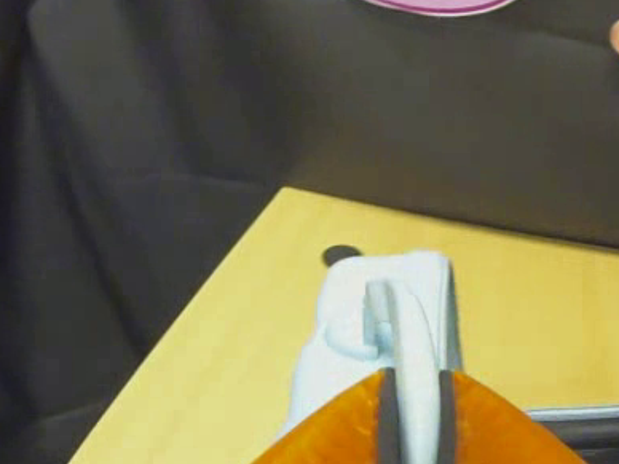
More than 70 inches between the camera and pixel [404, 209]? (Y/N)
N.
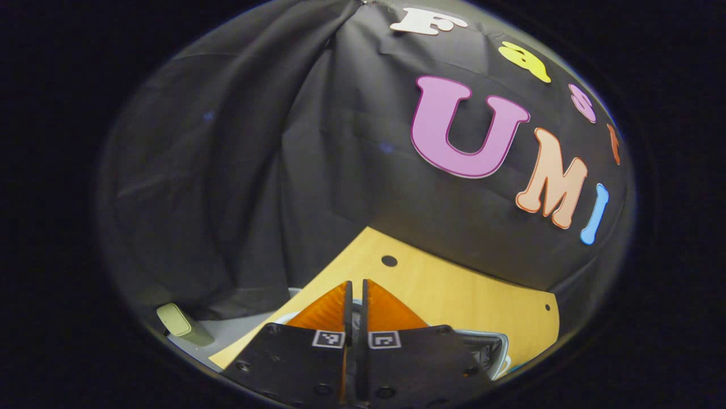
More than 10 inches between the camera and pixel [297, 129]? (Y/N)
Y.
